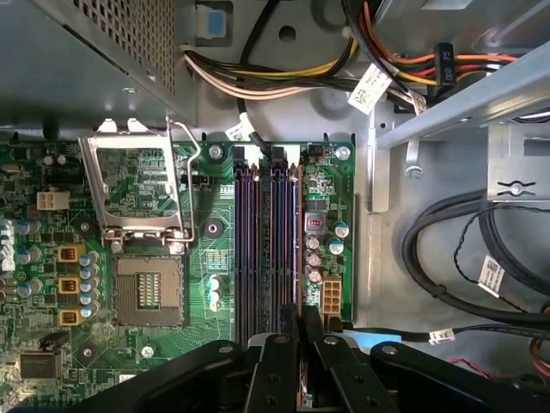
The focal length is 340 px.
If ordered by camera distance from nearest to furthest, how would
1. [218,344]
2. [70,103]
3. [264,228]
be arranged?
1. [218,344]
2. [70,103]
3. [264,228]

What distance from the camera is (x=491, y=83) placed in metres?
0.088

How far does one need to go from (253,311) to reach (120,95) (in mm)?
128

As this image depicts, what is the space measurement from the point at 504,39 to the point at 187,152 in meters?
0.173

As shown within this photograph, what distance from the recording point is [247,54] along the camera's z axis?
0.644ft

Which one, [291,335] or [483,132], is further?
[483,132]

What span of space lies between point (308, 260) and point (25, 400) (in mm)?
190

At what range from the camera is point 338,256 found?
0.194 meters

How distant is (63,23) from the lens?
0.077 m

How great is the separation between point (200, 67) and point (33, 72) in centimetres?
8.7

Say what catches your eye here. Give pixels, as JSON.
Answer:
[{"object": "cables", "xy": [412, 249]}]

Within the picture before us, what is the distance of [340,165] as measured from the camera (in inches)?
7.60

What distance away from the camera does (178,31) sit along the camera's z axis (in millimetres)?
168

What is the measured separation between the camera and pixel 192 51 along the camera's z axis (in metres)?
0.177

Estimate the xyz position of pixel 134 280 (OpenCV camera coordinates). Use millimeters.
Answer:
(-82, 41, 195)

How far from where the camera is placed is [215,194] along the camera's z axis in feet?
0.637

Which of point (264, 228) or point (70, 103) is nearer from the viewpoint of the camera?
point (70, 103)

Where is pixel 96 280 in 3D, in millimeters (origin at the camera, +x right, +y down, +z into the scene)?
(-104, 40, 196)
